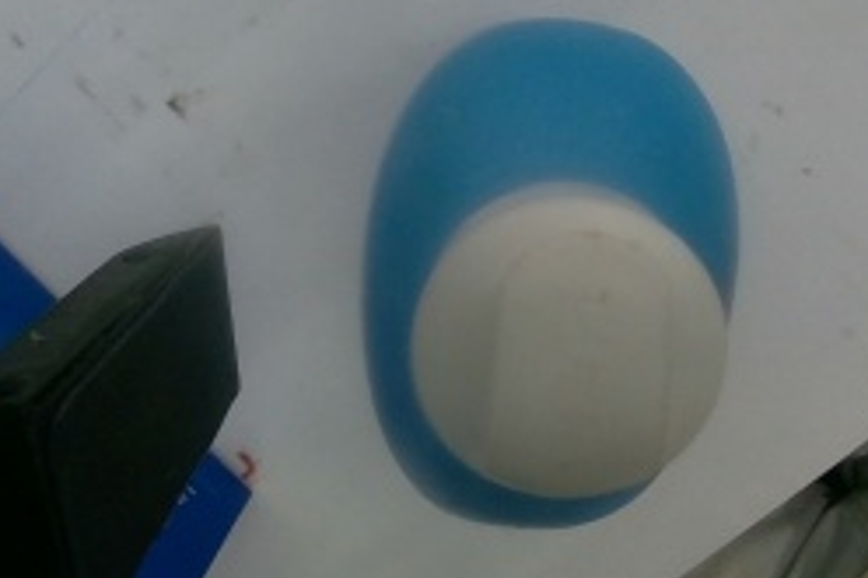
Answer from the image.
What's the grasp width for the white cap at x=568, y=334, in inches? Answer: 1.2
i need the depth for the white cap at x=568, y=334
In inches, please. Answer: 2.8
